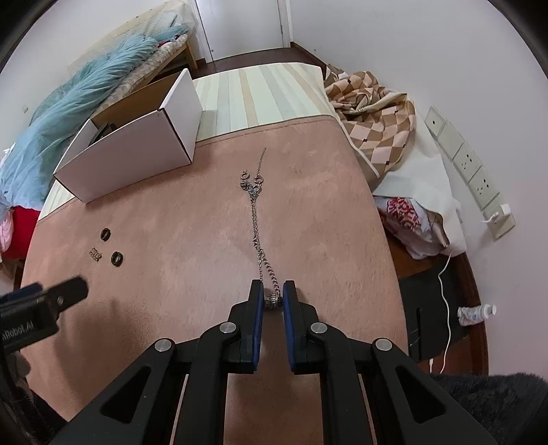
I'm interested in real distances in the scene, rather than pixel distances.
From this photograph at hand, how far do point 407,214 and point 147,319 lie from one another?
531mm

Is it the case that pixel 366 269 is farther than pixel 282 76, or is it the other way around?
pixel 282 76

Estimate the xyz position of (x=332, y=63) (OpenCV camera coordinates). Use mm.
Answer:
(396, -1126, 1021)

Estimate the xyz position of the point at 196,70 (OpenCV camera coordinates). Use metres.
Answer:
(-0.787, -1.691, 1.601)

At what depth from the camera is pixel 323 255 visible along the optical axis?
139 mm

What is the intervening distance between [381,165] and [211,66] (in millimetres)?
2029

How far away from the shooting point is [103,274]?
0.494 ft

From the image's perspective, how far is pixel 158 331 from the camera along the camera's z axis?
125 mm

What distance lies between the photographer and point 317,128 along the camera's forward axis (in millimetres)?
201

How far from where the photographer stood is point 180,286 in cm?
14.0

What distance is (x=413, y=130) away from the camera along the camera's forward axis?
47.9 centimetres

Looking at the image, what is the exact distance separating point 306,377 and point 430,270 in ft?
1.984

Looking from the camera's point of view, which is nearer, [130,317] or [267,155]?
[130,317]

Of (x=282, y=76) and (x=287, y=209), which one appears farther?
(x=282, y=76)

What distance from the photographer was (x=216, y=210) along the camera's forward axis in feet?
0.544

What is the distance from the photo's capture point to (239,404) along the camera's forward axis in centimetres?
9.9

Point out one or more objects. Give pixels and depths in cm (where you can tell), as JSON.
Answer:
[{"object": "pink mat", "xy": [192, 246], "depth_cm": 15.3}, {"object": "checked blanket", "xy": [373, 110], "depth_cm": 54.7}, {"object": "white cardboard box", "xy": [137, 151], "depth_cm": 16.3}, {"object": "silver chain necklace", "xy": [256, 219]}, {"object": "striped cloth", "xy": [260, 92], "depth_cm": 25.4}]

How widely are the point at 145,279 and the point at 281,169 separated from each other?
0.483ft
